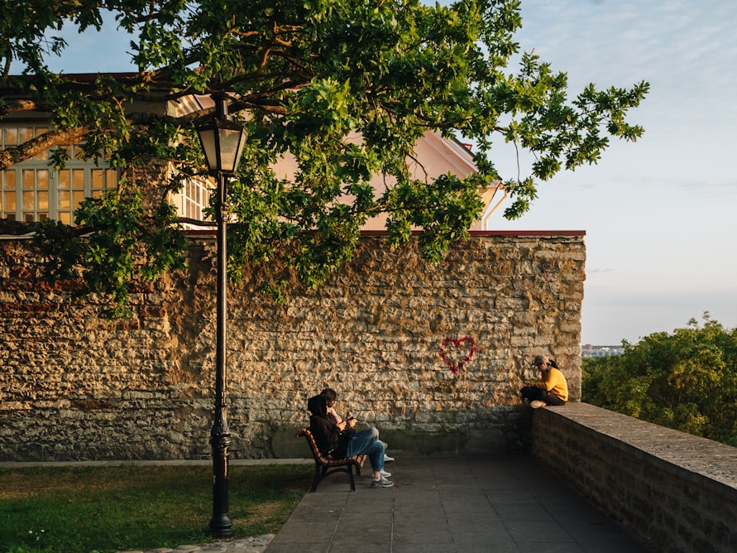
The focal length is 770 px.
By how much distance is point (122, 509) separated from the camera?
863 centimetres

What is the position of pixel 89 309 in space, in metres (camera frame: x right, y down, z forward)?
(-4.47, 0.52, 12.43)

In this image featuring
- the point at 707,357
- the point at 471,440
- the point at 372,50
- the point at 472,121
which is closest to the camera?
the point at 372,50

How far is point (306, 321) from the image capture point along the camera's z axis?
1242 centimetres

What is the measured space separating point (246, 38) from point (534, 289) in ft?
19.3

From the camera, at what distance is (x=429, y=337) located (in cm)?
1233

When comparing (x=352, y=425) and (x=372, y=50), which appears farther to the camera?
(x=352, y=425)

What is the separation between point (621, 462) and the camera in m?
7.37

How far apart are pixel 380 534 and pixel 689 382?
20.8m

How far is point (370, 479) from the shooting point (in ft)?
33.4

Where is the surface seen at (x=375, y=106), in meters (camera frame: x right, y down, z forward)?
(0.08, -2.03, 9.23)

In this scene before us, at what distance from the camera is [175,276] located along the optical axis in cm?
1248

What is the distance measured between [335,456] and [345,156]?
375 centimetres

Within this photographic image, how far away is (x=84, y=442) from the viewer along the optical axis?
1235 cm

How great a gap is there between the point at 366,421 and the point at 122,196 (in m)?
5.30

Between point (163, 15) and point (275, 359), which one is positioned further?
point (275, 359)

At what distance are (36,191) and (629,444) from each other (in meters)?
10.6

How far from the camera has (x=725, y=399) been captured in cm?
2482

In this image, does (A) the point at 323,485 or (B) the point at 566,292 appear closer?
(A) the point at 323,485

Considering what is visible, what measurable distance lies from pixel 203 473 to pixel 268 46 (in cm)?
601

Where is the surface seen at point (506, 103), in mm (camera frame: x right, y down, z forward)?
(1726, -2154, 9641)

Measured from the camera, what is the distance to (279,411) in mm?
12342

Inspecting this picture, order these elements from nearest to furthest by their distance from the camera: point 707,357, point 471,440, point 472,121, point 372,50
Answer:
1. point 372,50
2. point 472,121
3. point 471,440
4. point 707,357
